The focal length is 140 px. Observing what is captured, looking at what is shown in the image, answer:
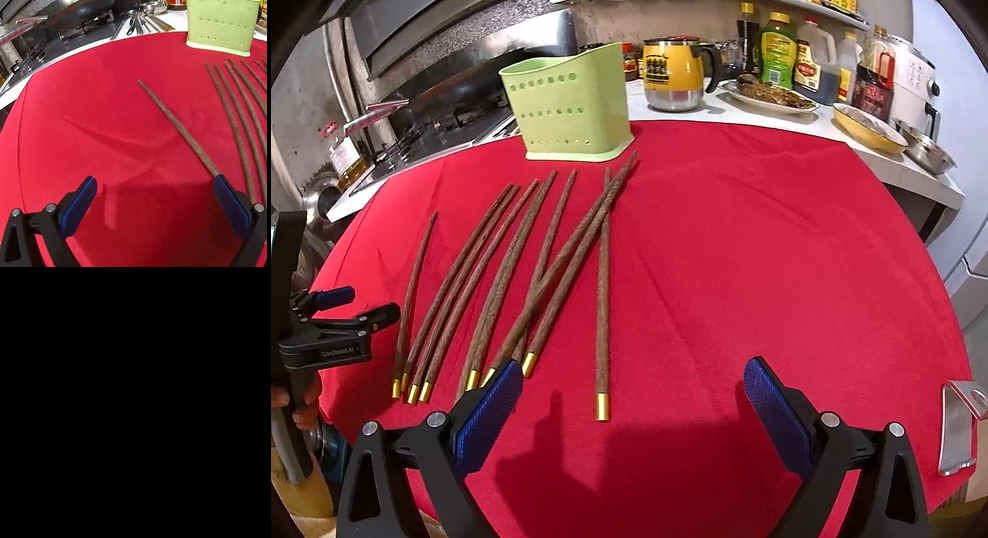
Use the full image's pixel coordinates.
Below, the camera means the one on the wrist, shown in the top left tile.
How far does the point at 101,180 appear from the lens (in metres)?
0.143

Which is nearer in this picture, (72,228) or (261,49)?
(72,228)

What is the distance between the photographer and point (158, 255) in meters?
0.092

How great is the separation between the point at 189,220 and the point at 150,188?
48mm

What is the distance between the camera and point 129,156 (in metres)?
0.149

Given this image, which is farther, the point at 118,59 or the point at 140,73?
the point at 118,59

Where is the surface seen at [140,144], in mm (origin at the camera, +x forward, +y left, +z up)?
(153, -7, -12)

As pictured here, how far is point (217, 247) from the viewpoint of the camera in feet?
0.264

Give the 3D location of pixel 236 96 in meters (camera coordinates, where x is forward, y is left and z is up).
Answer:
(0.153, -0.135, 0.051)

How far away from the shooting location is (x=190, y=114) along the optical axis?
0.513 feet

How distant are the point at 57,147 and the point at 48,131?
45 millimetres

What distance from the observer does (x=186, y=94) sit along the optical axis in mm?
173

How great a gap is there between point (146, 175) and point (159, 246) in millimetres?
69

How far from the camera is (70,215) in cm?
7.1

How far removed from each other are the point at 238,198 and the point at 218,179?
0.094ft

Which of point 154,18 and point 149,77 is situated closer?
point 149,77

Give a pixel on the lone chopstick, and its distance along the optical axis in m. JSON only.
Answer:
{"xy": [179, 126], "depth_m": 0.152}

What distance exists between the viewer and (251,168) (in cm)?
10.6
